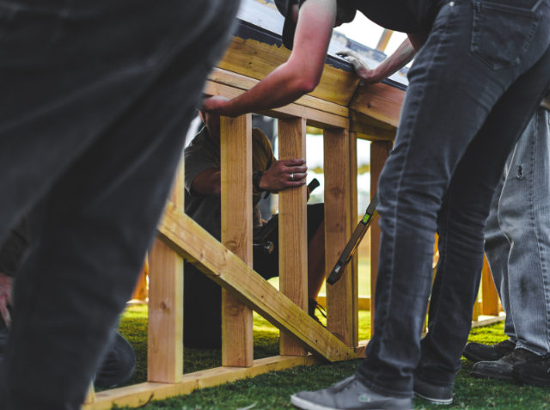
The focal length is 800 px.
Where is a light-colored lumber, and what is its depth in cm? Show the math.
Location: (237, 235)
Edges: (237, 118), (237, 365)
Apparent size = 365 - 118 = 247 px
Real size ~ 82.9 cm
Depth = focal length * real size / apparent size = 800 * 82.9 / 247 = 268.5 cm
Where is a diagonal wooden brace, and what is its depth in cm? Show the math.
Location: (247, 284)
Edges: (161, 219), (351, 358)
Apparent size = sqrt((351 - 161)**2 + (358 - 219)**2) = 235 px
Real size ~ 76.0 cm
Depth = focal length * real size / apparent size = 800 * 76.0 / 235 = 258.7 cm
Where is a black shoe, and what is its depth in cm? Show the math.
Location: (501, 365)
Edges: (473, 376), (534, 353)
Apparent size = sqrt((534 - 473)**2 + (376 - 353)**2) = 65 px
Real size ~ 22.2 cm
Depth = focal length * real size / apparent size = 800 * 22.2 / 65 = 273.2 cm
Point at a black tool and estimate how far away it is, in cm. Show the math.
Location: (354, 241)
Edges: (330, 284), (377, 192)
Apparent size = sqrt((377 - 330)**2 + (284 - 192)**2) = 103 px
Real size ~ 38.5 cm
Depth = focal length * real size / apparent size = 800 * 38.5 / 103 = 299.0 cm
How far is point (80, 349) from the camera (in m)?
1.61
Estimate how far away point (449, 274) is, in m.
2.39
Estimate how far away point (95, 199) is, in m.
1.63
